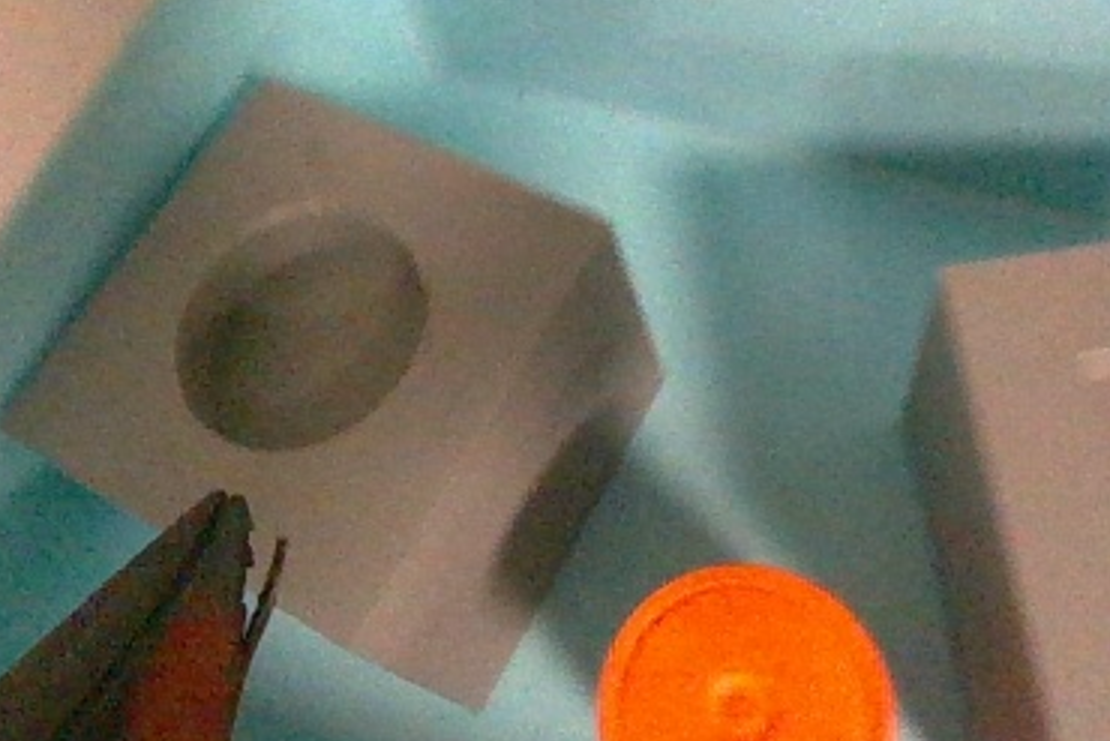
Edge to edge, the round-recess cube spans 0.08 m.
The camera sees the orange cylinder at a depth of 0.18 m.
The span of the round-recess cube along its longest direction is 0.11 m.
